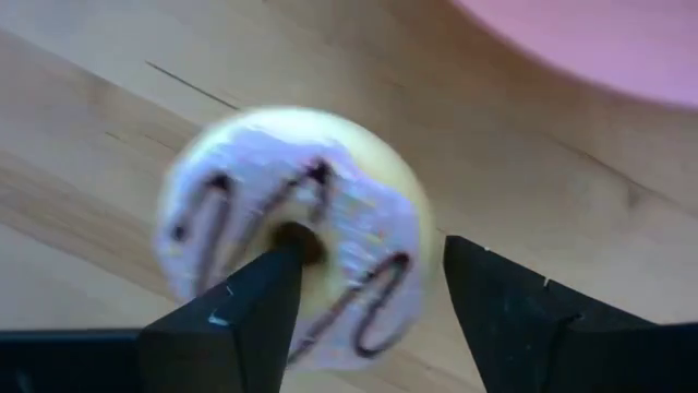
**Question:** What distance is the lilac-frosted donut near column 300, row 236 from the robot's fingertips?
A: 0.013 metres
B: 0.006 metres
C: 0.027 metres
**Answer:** C: 0.027 metres

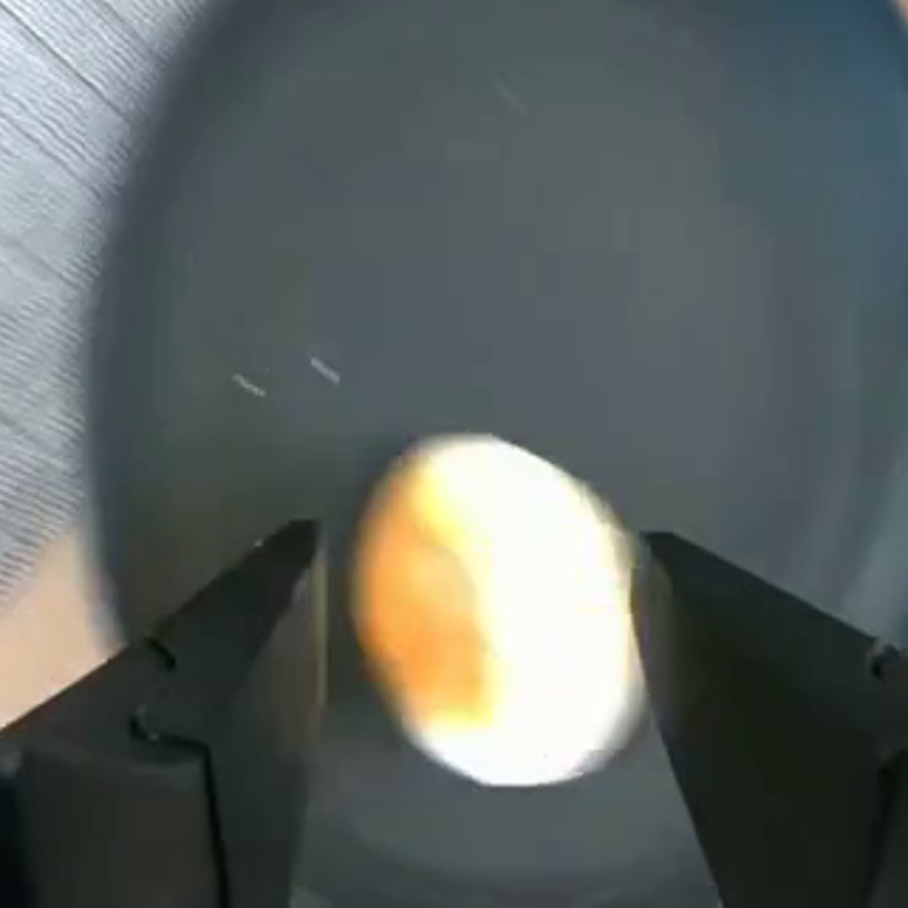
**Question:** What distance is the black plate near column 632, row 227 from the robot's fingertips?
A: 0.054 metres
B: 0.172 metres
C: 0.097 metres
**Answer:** C: 0.097 metres

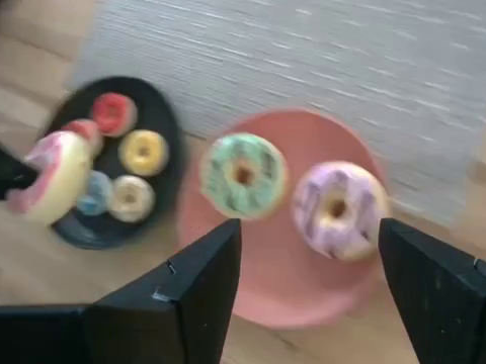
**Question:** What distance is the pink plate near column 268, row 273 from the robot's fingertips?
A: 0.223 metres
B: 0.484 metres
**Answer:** A: 0.223 metres

